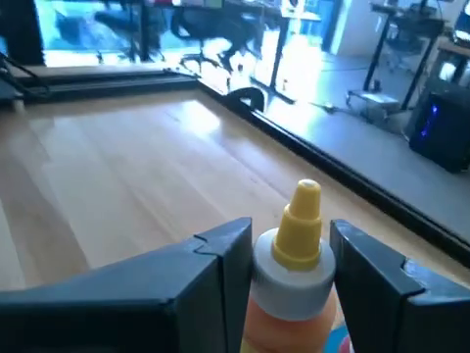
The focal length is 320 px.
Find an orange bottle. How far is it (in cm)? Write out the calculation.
Location: (292, 303)
Opposite edges: (254, 263), (333, 273)
Apparent size = √((333 − 254)² + (273 − 263)²) = 80 px
Physical size ≈ 2.4 cm
Depth = focal length × physical size ÷ apparent size = 320 × 2.4 ÷ 80 = 9.6 cm
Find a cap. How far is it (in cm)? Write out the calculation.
Location: (294, 258)
Opposite edges: (255, 246), (332, 252)
Apparent size = √((332 − 255)² + (252 − 246)²) = 77 px
Physical size ≈ 2.4 cm
Depth = focal length × physical size ÷ apparent size = 320 × 2.4 ÷ 77 = 10.0 cm
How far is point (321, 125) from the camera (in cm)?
297.3
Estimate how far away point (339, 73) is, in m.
4.467
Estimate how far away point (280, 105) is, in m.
3.197
